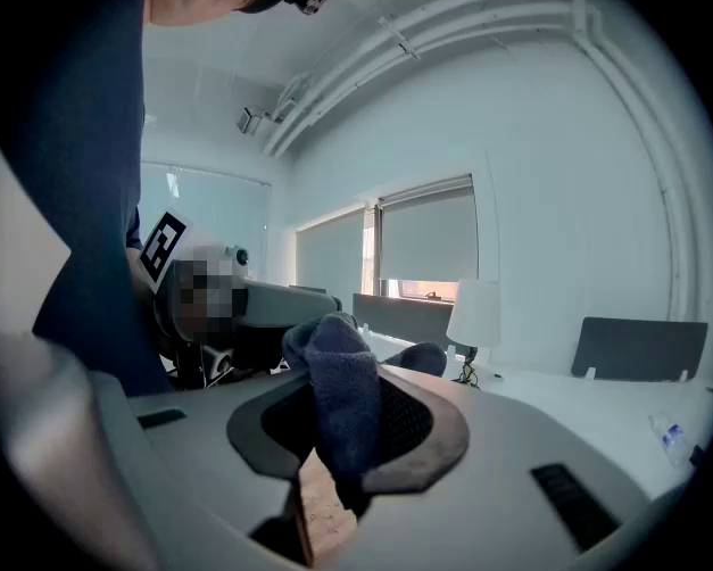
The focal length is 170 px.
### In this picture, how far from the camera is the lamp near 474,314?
404 mm

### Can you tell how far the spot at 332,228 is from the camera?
1680 mm

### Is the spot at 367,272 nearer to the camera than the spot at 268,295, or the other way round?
The spot at 268,295

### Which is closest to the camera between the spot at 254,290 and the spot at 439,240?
The spot at 254,290

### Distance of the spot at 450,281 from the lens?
968 mm

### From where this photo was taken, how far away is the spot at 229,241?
1715 mm

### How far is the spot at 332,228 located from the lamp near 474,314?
1541 mm

